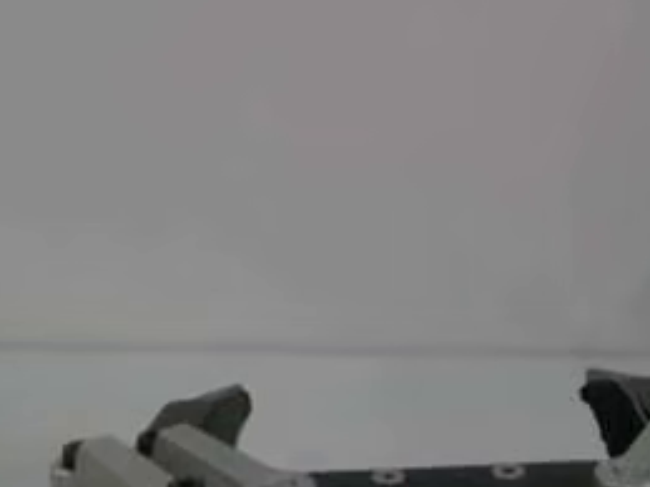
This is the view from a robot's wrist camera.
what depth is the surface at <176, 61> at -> Maybe 596 mm.
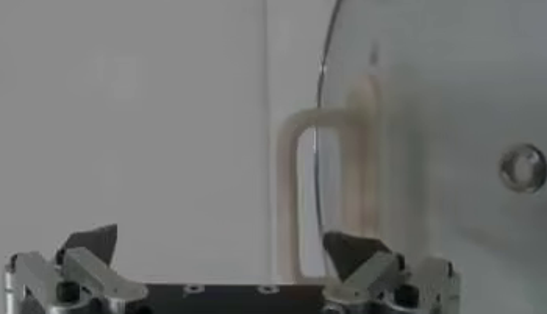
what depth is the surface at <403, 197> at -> Maybe 259 mm.
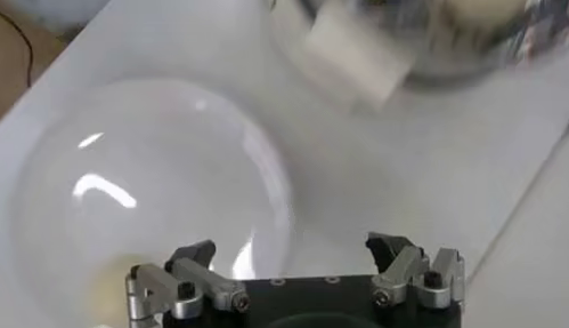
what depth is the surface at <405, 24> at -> Maybe 352 mm.
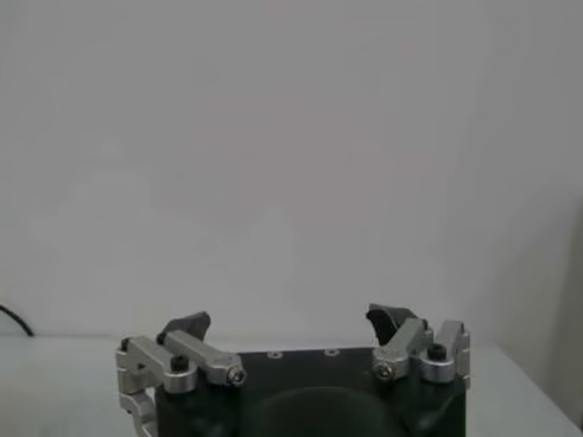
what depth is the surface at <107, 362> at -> Maybe 539 mm.
